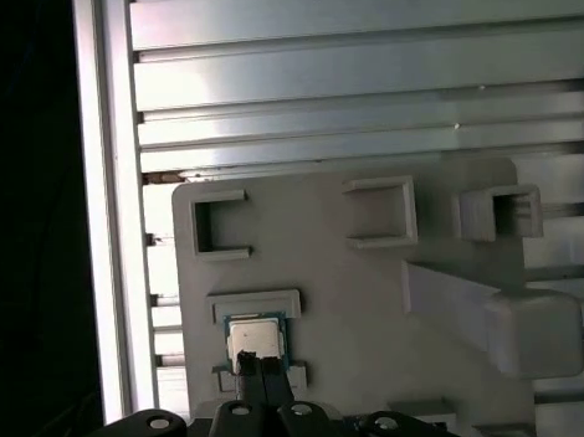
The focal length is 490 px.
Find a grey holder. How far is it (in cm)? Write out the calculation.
Position in the image: (488, 212)
Edges: (455, 217), (540, 209)
Apparent span = √((540 − 455)² + (217 − 209)²) = 85 px
Physical span ≈ 4.7 cm
Depth = focal length × physical span / apparent span = 490 × 4.7 / 85 = 27.1 cm
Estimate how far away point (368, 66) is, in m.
0.313
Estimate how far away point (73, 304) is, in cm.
117.6
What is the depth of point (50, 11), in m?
1.173
